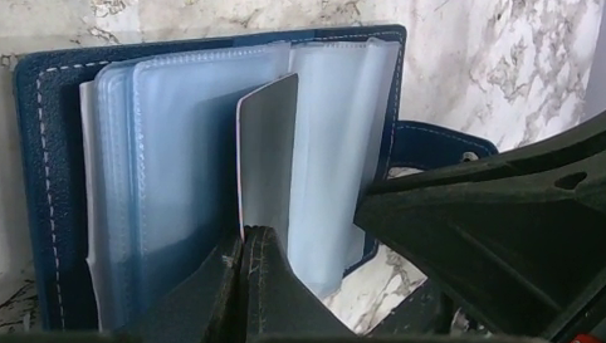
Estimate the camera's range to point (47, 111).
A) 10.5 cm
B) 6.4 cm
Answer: A
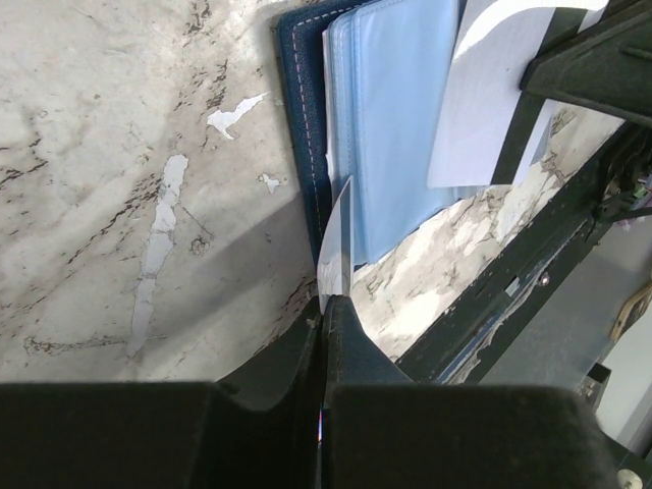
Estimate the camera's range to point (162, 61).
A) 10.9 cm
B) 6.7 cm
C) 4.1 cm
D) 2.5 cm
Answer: A
